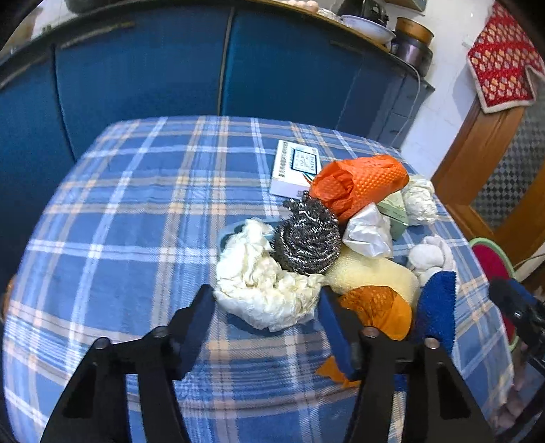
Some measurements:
(1) At what distance from the camera does the spot at pixel (371,168) appear in mm?
Solution: 124 mm
(2) For this image, determine the depth of the spot at pixel (298,170). Measure in mm.
Solution: 207 mm
(3) When you look at this picture and think about how far things are from the camera, which would you say is nearer, the spot at pixel (381,284) or the spot at pixel (244,401)?
Solution: The spot at pixel (244,401)
(4) The spot at pixel (293,268) is how far from the camera in mm?
Solution: 118 mm
(5) how far the spot at pixel (291,94) from the spot at pixel (298,170)
Measure in mm.
Solution: 458 mm
(6) Okay, the spot at pixel (291,94) versus the spot at pixel (137,149): which one's closer to the camera?
Solution: The spot at pixel (137,149)
